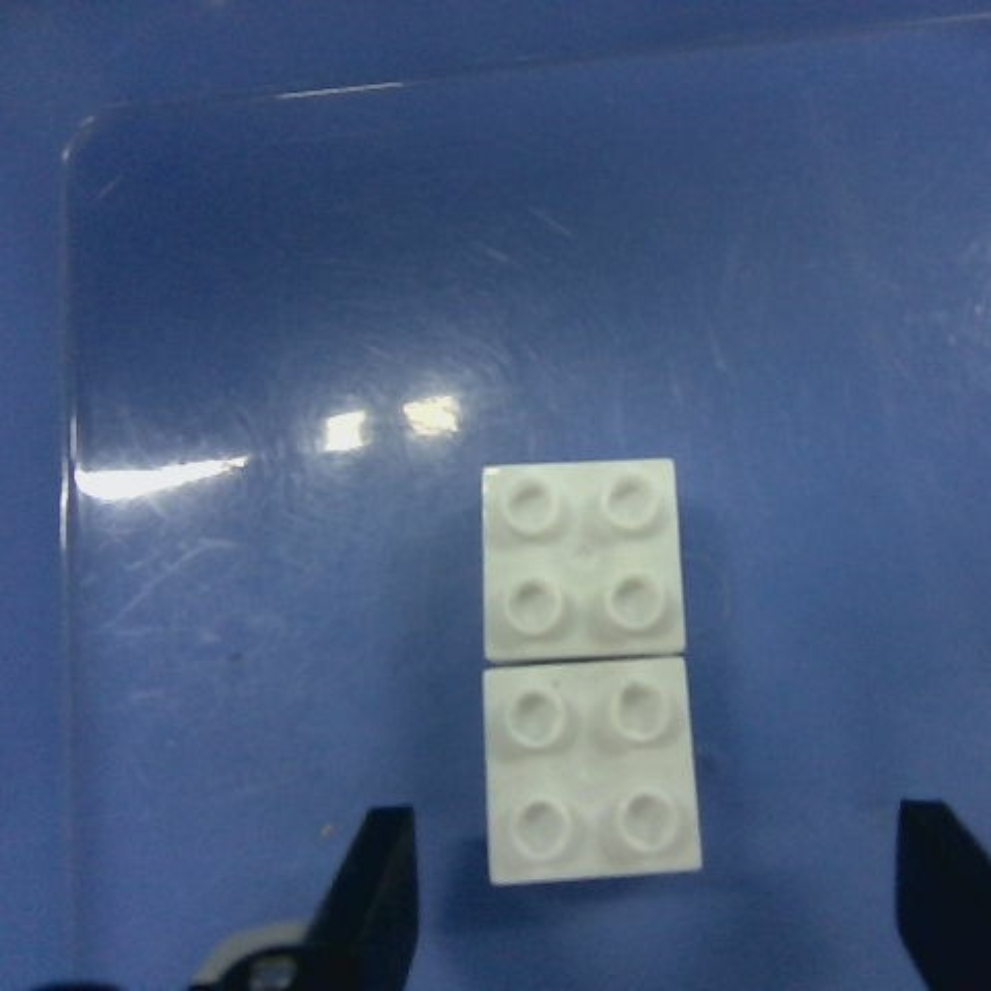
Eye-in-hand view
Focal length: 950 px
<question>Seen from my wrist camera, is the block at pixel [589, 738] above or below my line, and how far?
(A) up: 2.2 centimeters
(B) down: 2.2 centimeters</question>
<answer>(A)</answer>
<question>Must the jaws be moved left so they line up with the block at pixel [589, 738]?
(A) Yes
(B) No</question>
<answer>(A)</answer>
